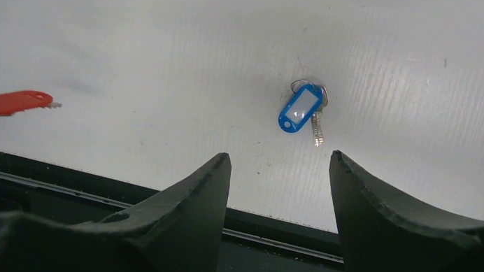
<question>Give me the longest visible dimension of the blue-tagged key seen at (304, 103). Use centimeters.</question>
<answer>It comes to about 4.8 cm.</answer>
<question>check: width of the blue-tagged key seen at (304, 103) < 1 cm?</question>
<answer>no</answer>
<question>Please give distance of the red-headed key seen at (40, 99) from the blue-tagged key seen at (304, 103). Use centimeters.</question>
<answer>Estimated: 25.3 cm.</answer>
